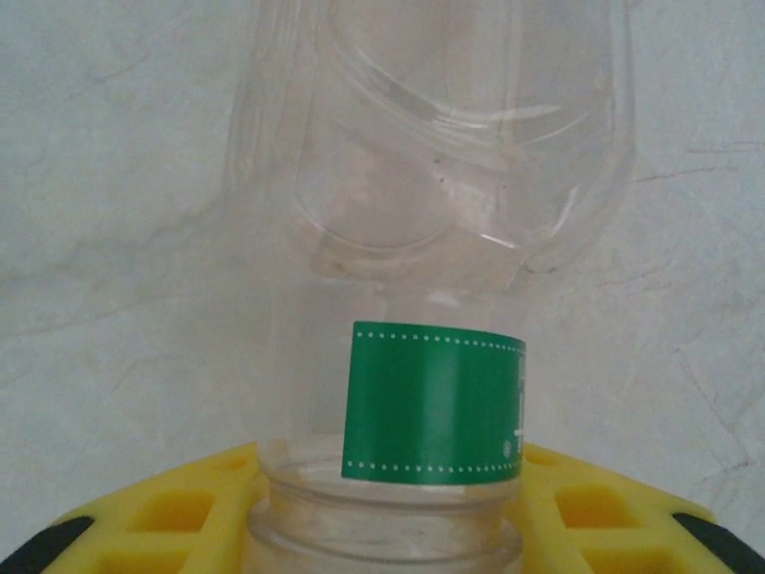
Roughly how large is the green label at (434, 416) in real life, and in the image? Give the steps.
Actual size: about 2.0 cm
Edge pixels: (430, 483), (441, 328)
Size in the image = sqrt((441 - 430)^2 + (483 - 328)^2) = 155 px
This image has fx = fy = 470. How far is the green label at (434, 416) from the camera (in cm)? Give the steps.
Distance from the camera = focal length * actual size / size in the image = 470 * 2.0 / 155 = 6.1 cm
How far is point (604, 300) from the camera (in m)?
0.153
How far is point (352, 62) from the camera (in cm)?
12.6
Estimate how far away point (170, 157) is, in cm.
11.8
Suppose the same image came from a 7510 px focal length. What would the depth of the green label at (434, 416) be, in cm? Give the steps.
Distance from the camera = focal length * actual size / size in the image = 7510 * 2.0 / 155 = 96.9 cm
